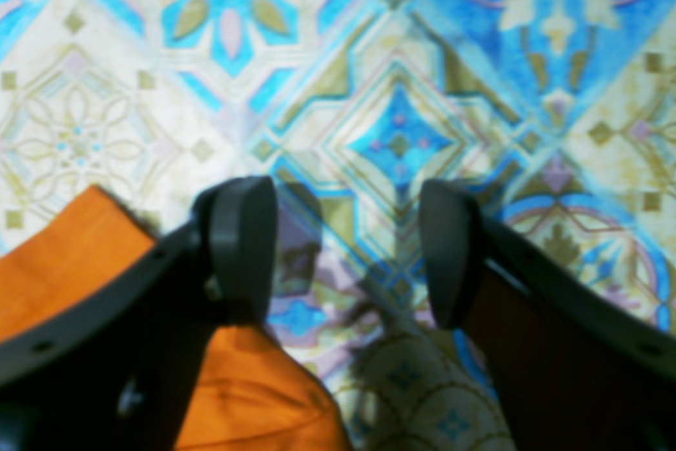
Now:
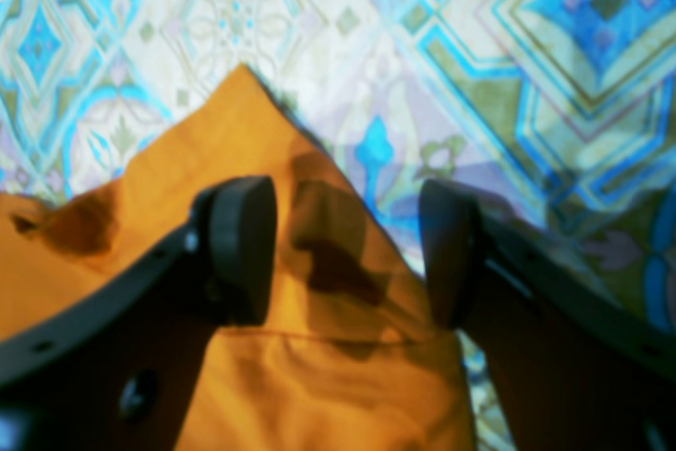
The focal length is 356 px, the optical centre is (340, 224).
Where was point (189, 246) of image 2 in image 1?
on the gripper
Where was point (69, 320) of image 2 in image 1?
on the gripper
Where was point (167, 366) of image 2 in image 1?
on the gripper
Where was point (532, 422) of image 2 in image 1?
on the gripper
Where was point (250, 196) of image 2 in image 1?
on the gripper
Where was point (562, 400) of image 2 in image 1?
on the gripper
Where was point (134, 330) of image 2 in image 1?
on the gripper
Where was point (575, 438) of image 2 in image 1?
on the gripper
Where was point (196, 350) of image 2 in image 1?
on the gripper
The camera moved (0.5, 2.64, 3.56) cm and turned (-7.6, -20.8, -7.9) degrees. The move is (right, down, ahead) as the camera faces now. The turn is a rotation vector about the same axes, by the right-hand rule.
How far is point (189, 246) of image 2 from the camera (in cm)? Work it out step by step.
In image 1: it moves with the camera, so can't triangulate
Estimated depth ≈ 8.0 cm
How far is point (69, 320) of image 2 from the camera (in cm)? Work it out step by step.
In image 1: it moves with the camera, so can't triangulate
Estimated depth ≈ 6.0 cm
